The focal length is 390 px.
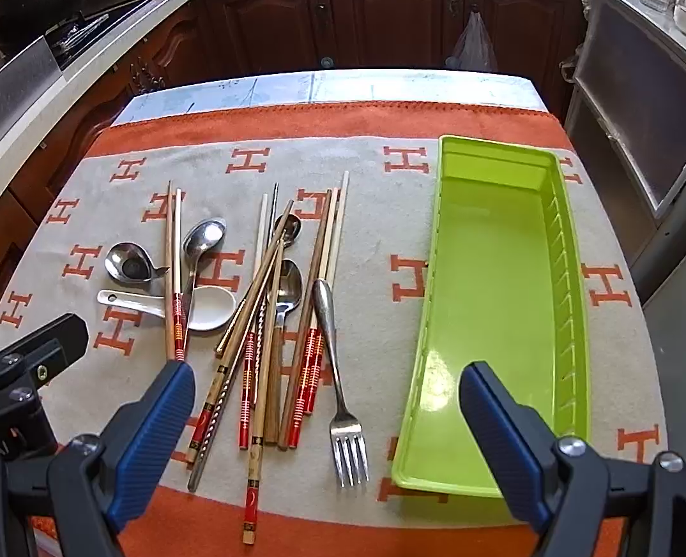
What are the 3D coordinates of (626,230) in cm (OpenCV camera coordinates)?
(67.7, -10.5, 74.6)

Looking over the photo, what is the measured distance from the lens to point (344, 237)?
344 millimetres

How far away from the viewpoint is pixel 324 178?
0.389 metres

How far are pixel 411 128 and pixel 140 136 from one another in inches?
14.74

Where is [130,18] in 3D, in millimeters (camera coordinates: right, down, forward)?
(-456, -560, 612)

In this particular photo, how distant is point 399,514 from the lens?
0.215 m

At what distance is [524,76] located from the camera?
0.978m

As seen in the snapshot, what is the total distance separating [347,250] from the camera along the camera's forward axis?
0.335 m

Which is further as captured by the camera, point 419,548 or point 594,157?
point 594,157

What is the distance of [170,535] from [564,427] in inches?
10.95

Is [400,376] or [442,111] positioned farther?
[442,111]

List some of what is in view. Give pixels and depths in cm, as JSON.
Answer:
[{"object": "white ceramic spoon", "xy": [209, 307], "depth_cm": 31.0}, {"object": "fork", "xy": [347, 432], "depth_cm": 24.8}, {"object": "grey cabinet", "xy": [644, 126], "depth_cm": 61.4}, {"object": "steel ladle spoon", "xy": [126, 263], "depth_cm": 34.8}, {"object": "empty green tray", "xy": [503, 298], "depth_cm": 29.4}]

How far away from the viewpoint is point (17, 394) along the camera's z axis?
2.86 inches

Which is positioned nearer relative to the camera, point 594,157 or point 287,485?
point 287,485

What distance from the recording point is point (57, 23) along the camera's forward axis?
0.561m

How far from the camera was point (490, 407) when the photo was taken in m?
0.098

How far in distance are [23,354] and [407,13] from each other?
111.2 cm

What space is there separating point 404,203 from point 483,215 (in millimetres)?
76
